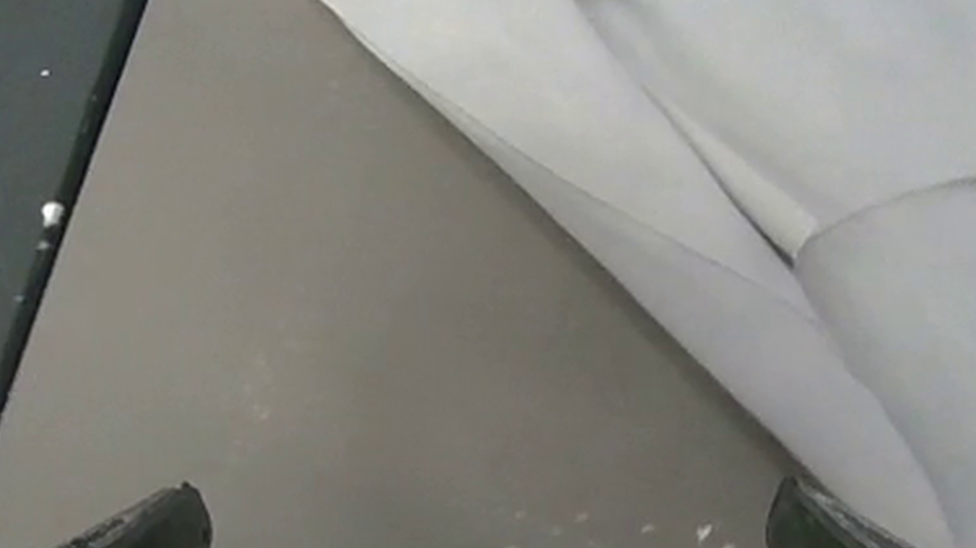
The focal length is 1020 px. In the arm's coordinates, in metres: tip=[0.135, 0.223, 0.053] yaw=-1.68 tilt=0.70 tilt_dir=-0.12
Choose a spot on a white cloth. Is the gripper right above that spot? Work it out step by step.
White cloth: at (756, 1)
Spot straight below the gripper: (484, 443)
Offset right in the picture ≈ 0.047 m
Offset up in the picture ≈ 0.082 m
Picture right, in the arm's axes = (cos(yaw), sin(yaw)) = (cos(-1.68), sin(-1.68)) = (-0.109, -0.994)
Picture up, in the arm's axes = (-sin(yaw), cos(yaw)) = (0.994, -0.109)
Move = offset right · picture right + offset up · picture up = 0.047 · (-0.109, -0.994) + 0.082 · (0.994, -0.109) = (0.076, -0.056) m
New position = tip + move = (0.135, 0.223) + (0.076, -0.056) = (0.211, 0.167) m
Length of the move = √(0.076² + (-0.056)²) = 0.094 m
Lined up (within 0.02 m)? 0.094 ≥ 0.02, so no
